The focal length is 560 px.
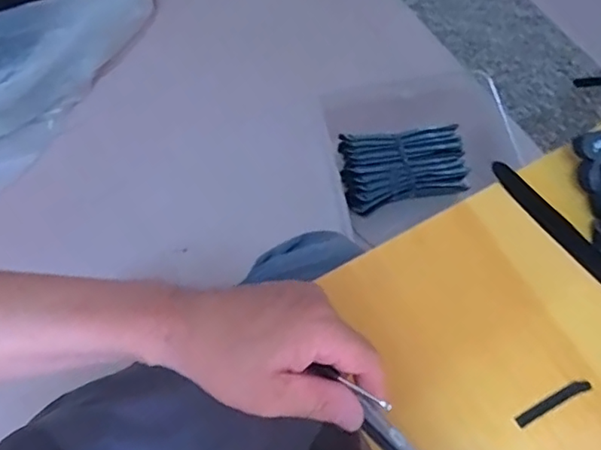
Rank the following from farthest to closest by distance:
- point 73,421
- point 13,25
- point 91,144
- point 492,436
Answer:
point 91,144, point 13,25, point 73,421, point 492,436

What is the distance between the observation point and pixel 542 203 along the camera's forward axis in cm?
45.5

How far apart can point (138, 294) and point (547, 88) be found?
1.049m

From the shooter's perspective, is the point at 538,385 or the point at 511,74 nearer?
the point at 538,385

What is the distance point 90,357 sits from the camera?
31.6 centimetres

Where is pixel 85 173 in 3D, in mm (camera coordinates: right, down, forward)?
(-401, -96, 1051)

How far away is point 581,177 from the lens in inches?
17.45

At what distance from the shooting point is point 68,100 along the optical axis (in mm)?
1035

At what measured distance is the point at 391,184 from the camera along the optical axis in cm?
94.3

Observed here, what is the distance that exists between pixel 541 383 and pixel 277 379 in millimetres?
203

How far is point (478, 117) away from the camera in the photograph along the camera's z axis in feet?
3.193

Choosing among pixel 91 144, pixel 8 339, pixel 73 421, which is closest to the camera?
pixel 8 339

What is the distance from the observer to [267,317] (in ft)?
1.022

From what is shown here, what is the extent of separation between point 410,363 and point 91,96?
87.7cm

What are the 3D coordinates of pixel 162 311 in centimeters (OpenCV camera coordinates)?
(-7.7, 4.8, 31.4)

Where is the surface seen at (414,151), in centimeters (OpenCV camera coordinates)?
(19.6, -12.6, 97.0)

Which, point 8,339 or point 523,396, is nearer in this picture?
point 8,339

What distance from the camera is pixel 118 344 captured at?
30.9 cm

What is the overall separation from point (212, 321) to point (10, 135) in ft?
2.851

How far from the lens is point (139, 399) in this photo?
0.426 metres

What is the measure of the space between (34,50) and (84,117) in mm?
146

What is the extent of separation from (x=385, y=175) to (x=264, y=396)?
0.685 metres
